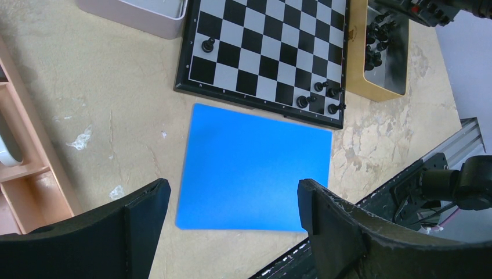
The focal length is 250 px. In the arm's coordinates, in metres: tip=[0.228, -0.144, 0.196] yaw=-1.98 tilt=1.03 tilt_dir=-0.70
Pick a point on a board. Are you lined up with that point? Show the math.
Board: at (277, 53)
Spot straight below the gripper: (179, 178)
Error right in the picture ≈ 0.131 m
Error up in the picture ≈ 0.185 m
Picture right, in the arm's axes = (cos(yaw), sin(yaw)) = (cos(-1.98), sin(-1.98)) = (-0.398, -0.917)
Picture up, in the arm's axes = (-sin(yaw), cos(yaw)) = (0.917, -0.398)
Move = error right × picture right + error up × picture up = 0.131 × (-0.398, -0.917) + 0.185 × (0.917, -0.398) = (0.118, -0.194) m
New position = tip + move = (0.228, -0.144) + (0.118, -0.194) = (0.346, -0.338) m
Length of the move = √(0.118² + (-0.194)²) = 0.227 m
Lined up (within 0.02 m)? 0.227 ≥ 0.02, so no
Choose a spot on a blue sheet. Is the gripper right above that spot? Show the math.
Blue sheet: at (253, 153)
Spot straight below the gripper: (179, 178)
Error right in the picture ≈ 0.101 m
Error up in the picture ≈ 0.036 m
Picture right, in the arm's axes = (cos(yaw), sin(yaw)) = (cos(-1.98), sin(-1.98)) = (-0.398, -0.917)
Picture up, in the arm's axes = (-sin(yaw), cos(yaw)) = (0.917, -0.398)
Move = error right × picture right + error up × picture up = 0.101 × (-0.398, -0.917) + 0.036 × (0.917, -0.398) = (-0.007, -0.107) m
New position = tip + move = (0.228, -0.144) + (-0.007, -0.107) = (0.221, -0.251) m
Length of the move = √((-0.007)² + (-0.107)²) = 0.107 m
Lined up (within 0.02 m)? 0.107 ≥ 0.02, so no
